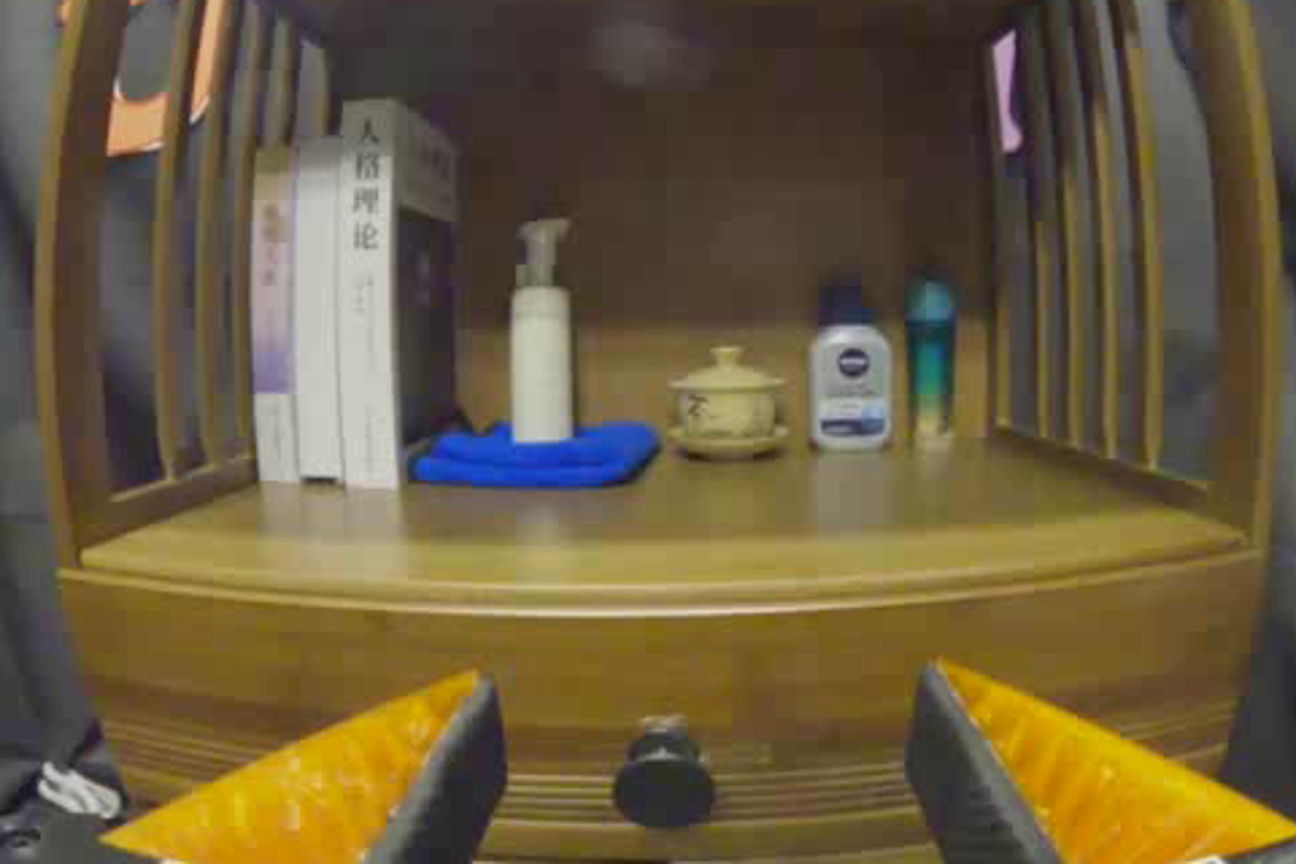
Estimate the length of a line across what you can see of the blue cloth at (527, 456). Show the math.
True size ≈ 14.9 cm
Edge pixels: (416, 459), (651, 453)
Size in pixels = √((651 - 416)² + (459 - 453)²) = 235 px
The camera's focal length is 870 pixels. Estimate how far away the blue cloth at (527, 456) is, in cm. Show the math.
Distance from the camera = focal length · true size / size in pixels = 870 · 14.9 / 235 = 55.2 cm
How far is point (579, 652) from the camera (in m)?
0.309
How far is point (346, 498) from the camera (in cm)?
46.4
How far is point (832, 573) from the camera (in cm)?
34.1
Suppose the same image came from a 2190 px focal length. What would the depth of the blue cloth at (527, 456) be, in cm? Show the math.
Distance from the camera = focal length · true size / size in pixels = 2190 · 14.9 / 235 = 138.9 cm
